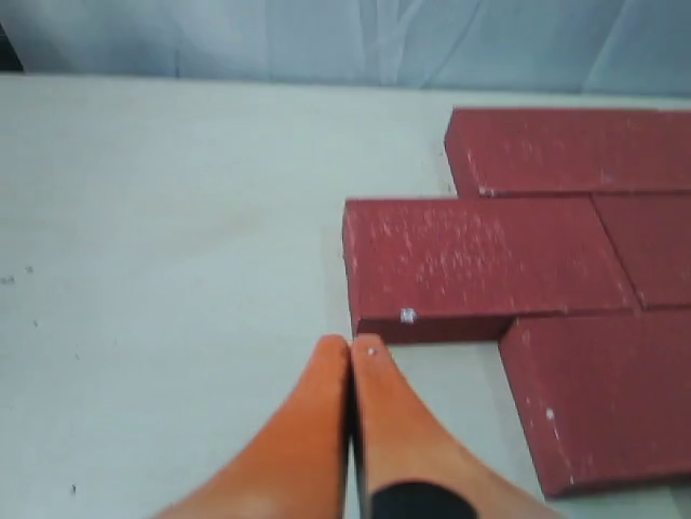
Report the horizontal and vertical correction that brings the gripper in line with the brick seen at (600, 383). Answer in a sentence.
The offset is 7.5in to the right and 6.8in down.

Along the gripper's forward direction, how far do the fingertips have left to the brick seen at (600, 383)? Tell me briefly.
9.3in more.

